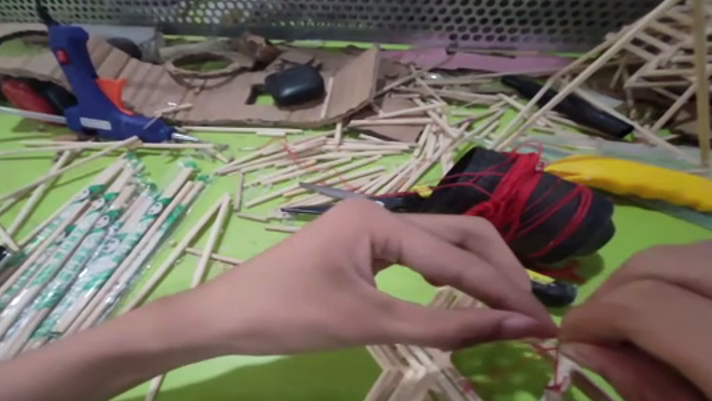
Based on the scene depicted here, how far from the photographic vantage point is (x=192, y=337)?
12.7cm

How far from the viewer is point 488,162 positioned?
249 mm

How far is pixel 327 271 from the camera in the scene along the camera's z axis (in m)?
0.13

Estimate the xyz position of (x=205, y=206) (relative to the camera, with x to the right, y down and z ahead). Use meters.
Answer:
(-0.116, 0.005, 0.310)

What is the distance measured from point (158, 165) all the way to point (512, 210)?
0.928 feet

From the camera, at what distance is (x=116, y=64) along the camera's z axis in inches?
16.16

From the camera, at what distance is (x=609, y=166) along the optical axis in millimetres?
324

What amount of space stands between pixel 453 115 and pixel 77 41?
318 mm

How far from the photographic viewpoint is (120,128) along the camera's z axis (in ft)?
1.19

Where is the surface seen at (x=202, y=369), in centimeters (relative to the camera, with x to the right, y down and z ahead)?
(-8.9, 12.9, 21.2)

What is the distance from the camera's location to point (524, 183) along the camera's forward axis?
242 mm

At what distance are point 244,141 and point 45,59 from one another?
0.19 meters

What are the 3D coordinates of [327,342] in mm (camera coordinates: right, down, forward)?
(-9, 61, 128)

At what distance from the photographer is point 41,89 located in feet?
1.20

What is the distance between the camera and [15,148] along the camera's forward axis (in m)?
0.37
